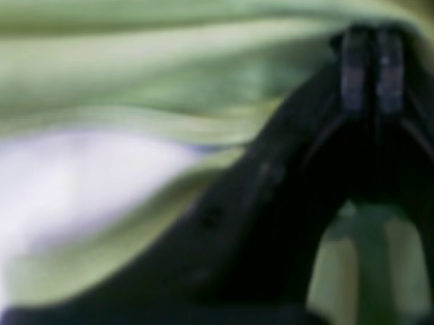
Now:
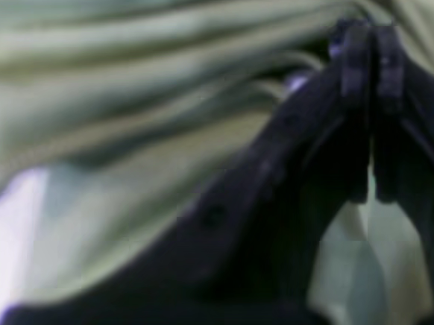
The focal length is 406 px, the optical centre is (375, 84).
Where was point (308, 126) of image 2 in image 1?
on the gripper
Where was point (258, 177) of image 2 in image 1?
on the gripper
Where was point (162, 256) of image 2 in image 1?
on the gripper
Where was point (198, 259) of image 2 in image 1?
on the gripper
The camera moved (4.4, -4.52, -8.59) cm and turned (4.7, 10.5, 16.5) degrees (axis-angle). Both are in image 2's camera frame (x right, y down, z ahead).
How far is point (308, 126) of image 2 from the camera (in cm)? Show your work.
Same point in image 1: it moves with the camera, so can't triangulate
Depth ≈ 8.0 cm
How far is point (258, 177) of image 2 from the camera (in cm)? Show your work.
Same point in image 1: it moves with the camera, so can't triangulate
Depth ≈ 6.9 cm
